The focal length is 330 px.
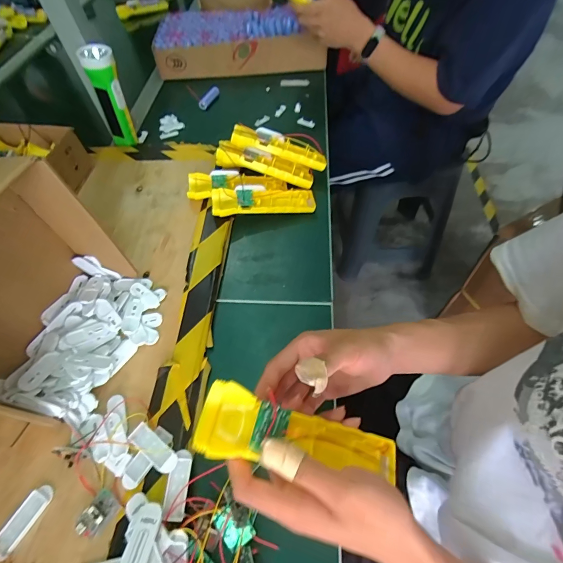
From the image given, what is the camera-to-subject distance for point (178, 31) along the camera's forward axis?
78.4 centimetres

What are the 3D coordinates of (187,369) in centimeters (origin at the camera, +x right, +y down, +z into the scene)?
(-11.1, 10.2, 38.8)

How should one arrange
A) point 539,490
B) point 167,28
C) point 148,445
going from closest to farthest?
point 539,490
point 148,445
point 167,28

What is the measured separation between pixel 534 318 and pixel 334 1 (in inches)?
25.19

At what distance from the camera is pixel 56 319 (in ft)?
1.321

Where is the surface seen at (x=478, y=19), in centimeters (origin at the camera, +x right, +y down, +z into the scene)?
(43.2, -57.5, 72.7)

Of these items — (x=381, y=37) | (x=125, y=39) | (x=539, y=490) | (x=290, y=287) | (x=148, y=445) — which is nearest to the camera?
(x=539, y=490)

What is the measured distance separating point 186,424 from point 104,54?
584 mm

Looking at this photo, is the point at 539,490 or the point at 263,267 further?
the point at 263,267

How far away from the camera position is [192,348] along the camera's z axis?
40.2cm

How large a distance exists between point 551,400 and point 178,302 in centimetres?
39.3

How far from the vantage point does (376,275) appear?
4.364ft

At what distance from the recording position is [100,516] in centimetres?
30.7

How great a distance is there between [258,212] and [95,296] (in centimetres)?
25.6

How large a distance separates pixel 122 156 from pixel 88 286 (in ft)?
1.037

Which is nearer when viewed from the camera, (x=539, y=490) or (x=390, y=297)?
(x=539, y=490)

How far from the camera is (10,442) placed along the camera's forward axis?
0.356 m

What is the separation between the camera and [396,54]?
2.147 ft

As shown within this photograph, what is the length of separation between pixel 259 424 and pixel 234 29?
0.902m

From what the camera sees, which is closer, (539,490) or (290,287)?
(539,490)

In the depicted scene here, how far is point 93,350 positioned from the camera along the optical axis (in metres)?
0.391

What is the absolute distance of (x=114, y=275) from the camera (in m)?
0.456

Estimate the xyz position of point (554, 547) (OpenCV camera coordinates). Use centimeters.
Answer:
(19.9, 19.4, 24.1)
